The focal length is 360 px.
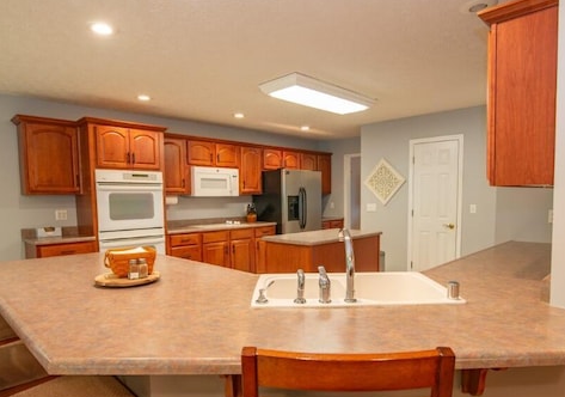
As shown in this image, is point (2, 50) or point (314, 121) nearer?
point (2, 50)

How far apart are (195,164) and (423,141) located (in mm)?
3095

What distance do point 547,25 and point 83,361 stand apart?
1.87 m

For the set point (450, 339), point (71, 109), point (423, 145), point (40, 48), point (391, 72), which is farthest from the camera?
point (423, 145)

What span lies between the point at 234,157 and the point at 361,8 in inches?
136

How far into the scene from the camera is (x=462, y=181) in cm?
462

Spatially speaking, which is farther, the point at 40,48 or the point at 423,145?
the point at 423,145

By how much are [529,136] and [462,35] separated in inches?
57.0

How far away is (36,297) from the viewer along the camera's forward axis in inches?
57.1

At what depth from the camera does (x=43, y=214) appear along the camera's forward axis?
389 cm

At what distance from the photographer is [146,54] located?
2.77m

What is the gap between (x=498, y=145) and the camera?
1485mm

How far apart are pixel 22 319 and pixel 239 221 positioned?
4.58 m

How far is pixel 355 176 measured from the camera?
767 centimetres

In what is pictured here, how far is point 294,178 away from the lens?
18.6ft

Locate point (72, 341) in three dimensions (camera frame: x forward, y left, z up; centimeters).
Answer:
(97, 58, -40)

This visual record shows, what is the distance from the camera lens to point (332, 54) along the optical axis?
2818 mm

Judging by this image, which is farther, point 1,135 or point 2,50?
point 1,135

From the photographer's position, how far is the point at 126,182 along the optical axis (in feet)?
13.0

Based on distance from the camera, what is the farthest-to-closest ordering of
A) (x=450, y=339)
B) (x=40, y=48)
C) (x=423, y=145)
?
1. (x=423, y=145)
2. (x=40, y=48)
3. (x=450, y=339)

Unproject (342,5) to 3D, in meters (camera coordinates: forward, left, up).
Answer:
(2.12, -0.33, 1.08)

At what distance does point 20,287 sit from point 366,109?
153 inches

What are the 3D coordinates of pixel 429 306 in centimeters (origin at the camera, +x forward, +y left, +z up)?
(127, -52, -39)
